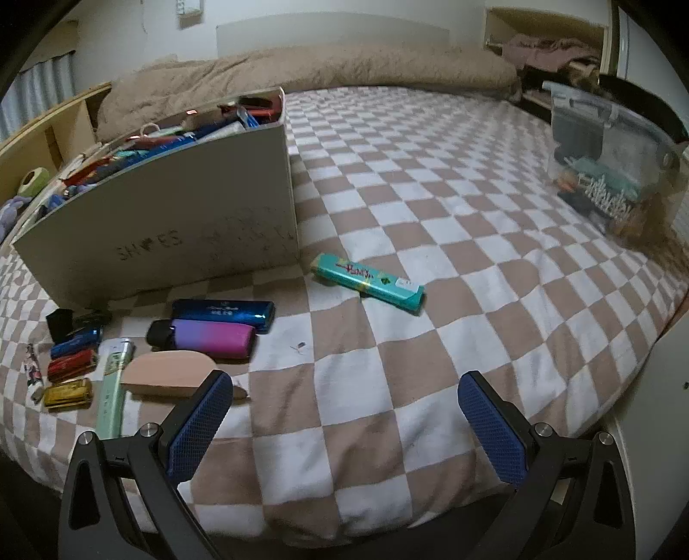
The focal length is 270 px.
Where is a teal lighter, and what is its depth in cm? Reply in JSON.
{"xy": [400, 292], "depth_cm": 16.8}
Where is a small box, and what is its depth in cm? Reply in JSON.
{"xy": [202, 210], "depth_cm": 15.5}
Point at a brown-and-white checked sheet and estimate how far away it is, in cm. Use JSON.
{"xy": [352, 438], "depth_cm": 11.9}
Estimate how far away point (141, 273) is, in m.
0.175
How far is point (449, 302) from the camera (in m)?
0.169
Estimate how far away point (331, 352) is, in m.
0.150
